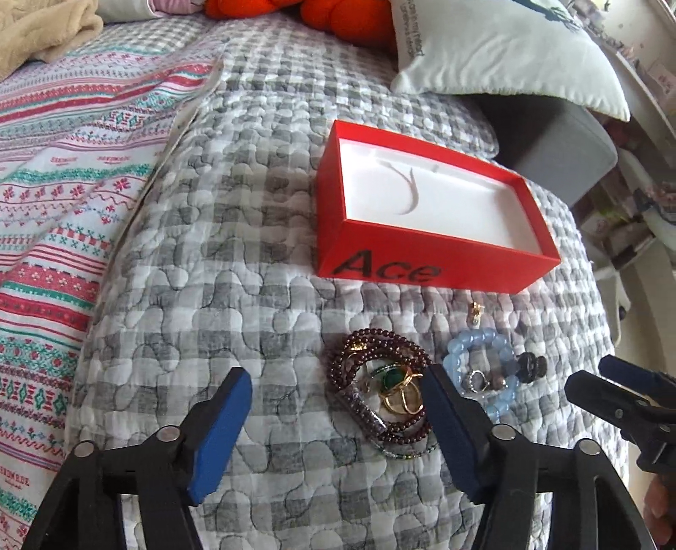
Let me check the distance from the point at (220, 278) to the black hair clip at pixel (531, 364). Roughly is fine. 22 centimetres
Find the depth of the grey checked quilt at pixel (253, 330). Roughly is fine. 17 centimetres
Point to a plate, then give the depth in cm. There isn't a plate in this view.
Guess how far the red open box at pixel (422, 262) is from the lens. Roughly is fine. 19 centimetres
